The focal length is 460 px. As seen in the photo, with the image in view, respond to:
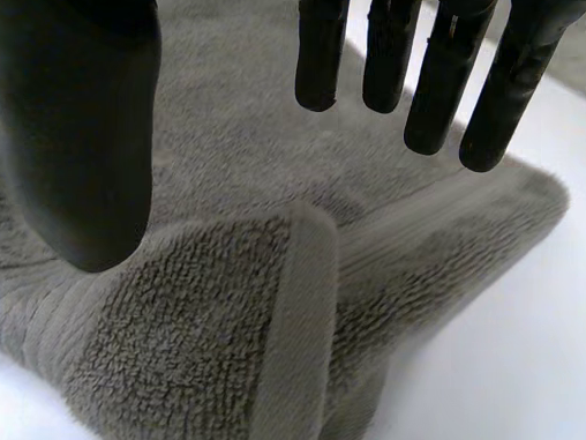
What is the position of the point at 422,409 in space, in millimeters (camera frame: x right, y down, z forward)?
(83, 120, 284)

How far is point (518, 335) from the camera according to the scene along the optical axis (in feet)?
1.067

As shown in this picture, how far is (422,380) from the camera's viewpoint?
29.6 centimetres

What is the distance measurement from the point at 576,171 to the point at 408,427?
1.070ft

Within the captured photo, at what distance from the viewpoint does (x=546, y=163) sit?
0.443 meters

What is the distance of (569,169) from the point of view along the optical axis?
17.50 inches

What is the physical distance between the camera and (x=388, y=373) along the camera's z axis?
11.57 inches

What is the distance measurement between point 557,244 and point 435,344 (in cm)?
16.3

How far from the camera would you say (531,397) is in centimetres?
30.0

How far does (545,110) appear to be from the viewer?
499 millimetres

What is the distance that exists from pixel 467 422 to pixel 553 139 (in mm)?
328

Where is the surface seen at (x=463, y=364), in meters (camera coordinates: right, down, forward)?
(0.117, 0.099, 0.306)

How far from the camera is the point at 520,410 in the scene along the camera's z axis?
294mm

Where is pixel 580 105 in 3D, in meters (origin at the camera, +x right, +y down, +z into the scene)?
(0.343, -0.136, 0.521)

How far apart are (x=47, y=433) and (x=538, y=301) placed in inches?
13.42

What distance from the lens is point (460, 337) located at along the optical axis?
0.317 metres
